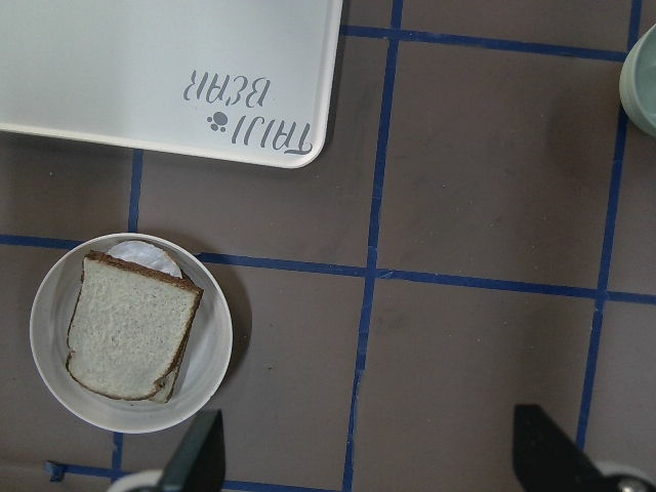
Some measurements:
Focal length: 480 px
**Question:** Thinking about their actual sizes, which is smaller, the plate @ x=203, y=368 or the bread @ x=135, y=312?
**Answer:** bread

**Question:** Relative to the plate @ x=203, y=368, how far left/right, up/down and forward/back is the bread @ x=135, y=312, using the camera's directions? I need it in cm. Count right and down and forward as positive.
**Answer:** -5, -6, -4

